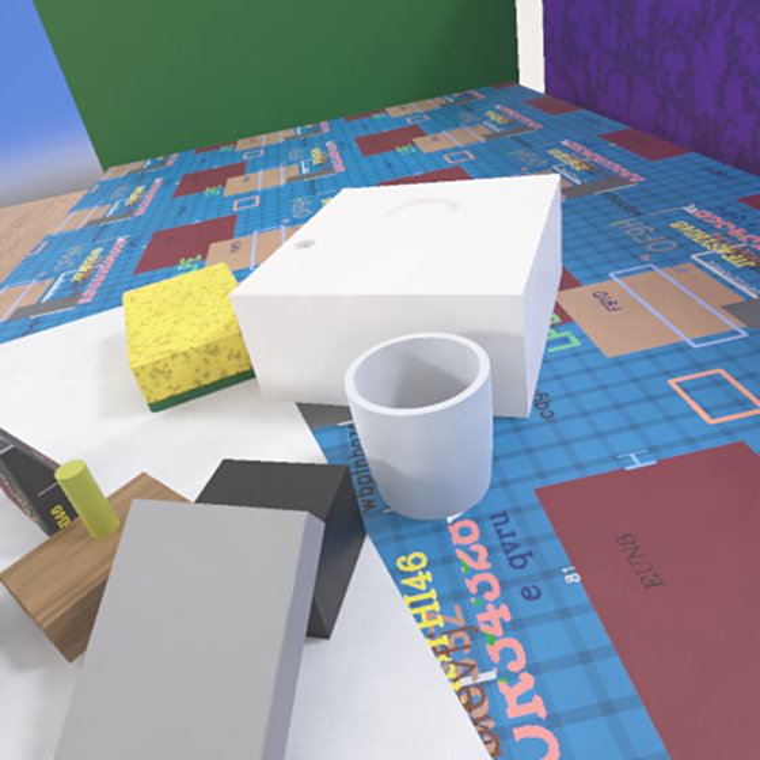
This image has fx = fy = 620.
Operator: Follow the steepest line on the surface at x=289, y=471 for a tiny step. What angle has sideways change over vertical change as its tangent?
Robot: About 90 deg
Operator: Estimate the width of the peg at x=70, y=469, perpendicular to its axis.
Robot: About 11 mm
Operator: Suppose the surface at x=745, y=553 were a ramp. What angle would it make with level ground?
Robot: About 0 deg
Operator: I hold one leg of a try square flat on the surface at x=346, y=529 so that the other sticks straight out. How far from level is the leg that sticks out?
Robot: About 0 deg
